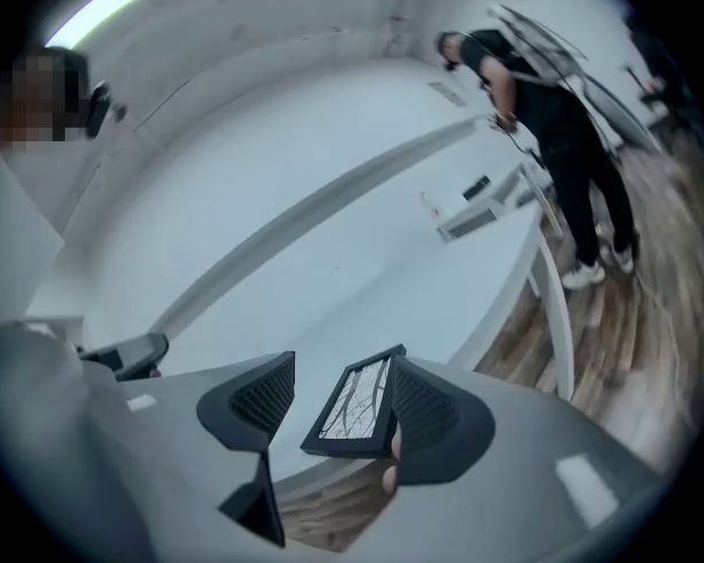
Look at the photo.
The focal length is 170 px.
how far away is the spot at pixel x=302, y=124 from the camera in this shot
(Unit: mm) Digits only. 1107
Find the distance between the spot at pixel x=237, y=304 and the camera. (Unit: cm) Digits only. 108.0
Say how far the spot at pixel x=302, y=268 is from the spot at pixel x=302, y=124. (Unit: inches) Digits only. 48.5
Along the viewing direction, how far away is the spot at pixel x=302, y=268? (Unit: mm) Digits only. 1148
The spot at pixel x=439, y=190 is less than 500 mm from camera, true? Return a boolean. False
